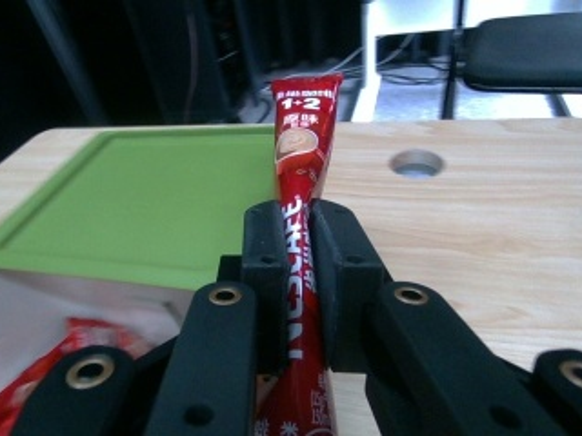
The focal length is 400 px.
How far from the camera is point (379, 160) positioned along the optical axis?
0.409 meters

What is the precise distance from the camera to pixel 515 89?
2.848ft

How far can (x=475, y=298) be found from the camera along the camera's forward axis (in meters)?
0.275

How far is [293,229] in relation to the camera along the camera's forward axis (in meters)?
0.100

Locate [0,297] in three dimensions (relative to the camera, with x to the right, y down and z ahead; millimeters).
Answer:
(-146, 40, 186)

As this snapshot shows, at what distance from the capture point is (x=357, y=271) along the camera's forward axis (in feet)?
0.247

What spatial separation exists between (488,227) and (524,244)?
1.06 inches

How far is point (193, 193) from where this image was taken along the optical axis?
0.639 feet

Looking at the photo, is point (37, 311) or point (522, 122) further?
point (522, 122)

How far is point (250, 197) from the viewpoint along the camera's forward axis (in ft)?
0.609

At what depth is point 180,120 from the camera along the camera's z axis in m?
1.484

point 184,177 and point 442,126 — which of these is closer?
point 184,177

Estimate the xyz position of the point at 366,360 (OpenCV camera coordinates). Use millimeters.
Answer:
(14, 28, 78)

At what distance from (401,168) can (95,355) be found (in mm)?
383

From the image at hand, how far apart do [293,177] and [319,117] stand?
3.5 cm

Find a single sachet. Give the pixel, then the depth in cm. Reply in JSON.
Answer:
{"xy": [304, 155], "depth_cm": 12.4}

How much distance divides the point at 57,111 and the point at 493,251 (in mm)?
1289

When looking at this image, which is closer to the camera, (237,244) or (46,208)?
(237,244)
